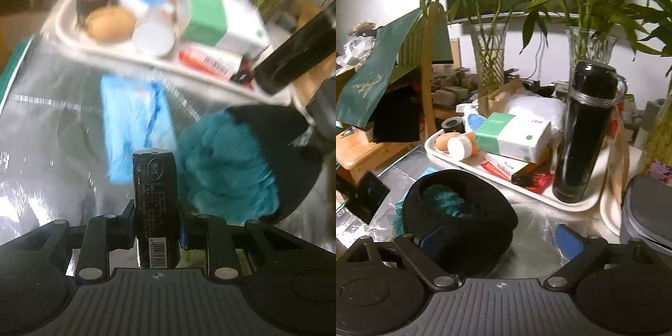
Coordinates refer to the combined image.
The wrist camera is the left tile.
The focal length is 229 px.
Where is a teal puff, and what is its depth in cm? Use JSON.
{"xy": [224, 169], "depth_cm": 19.8}
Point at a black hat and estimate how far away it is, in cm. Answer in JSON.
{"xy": [292, 157], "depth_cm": 18.2}
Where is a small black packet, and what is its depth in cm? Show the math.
Location: (155, 206)
Edges: (134, 209), (179, 208)
Apparent span = sqrt((179 - 134)^2 + (209 - 208)^2) = 45 px
True span: about 2.4 cm
Depth = focal length * true span / apparent span = 229 * 2.4 / 45 = 12.2 cm
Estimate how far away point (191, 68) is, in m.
0.319
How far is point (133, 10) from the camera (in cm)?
28.7
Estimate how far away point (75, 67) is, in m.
0.264
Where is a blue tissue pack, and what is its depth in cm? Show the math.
Location: (135, 126)
Edges: (103, 130), (171, 124)
Apparent span = sqrt((171 - 103)^2 + (130 - 124)^2) = 68 px
True span: about 7.9 cm
Depth = focal length * true span / apparent span = 229 * 7.9 / 68 = 26.6 cm
